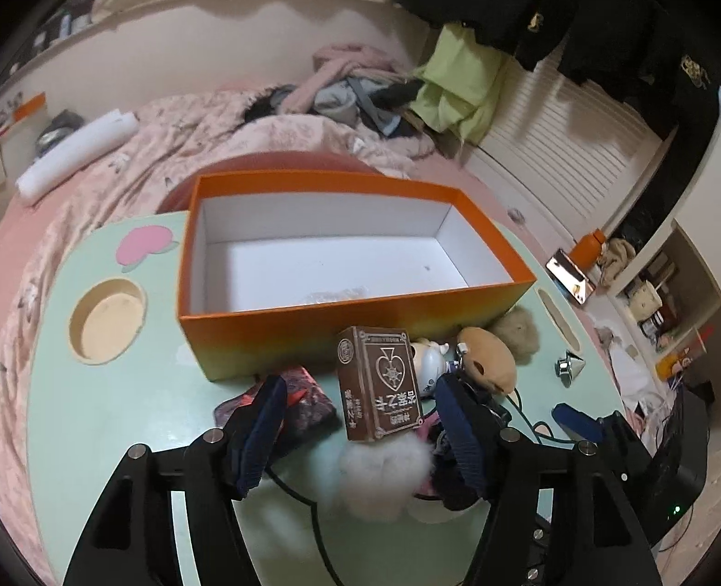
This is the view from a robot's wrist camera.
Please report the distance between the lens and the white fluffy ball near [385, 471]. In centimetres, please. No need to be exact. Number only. 12
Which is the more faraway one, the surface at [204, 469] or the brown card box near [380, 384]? brown card box near [380, 384]
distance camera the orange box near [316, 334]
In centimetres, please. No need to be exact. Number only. 14
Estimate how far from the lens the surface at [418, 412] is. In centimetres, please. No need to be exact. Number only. 14
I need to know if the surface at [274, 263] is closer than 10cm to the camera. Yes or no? No.
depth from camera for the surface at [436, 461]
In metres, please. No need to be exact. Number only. 0.13
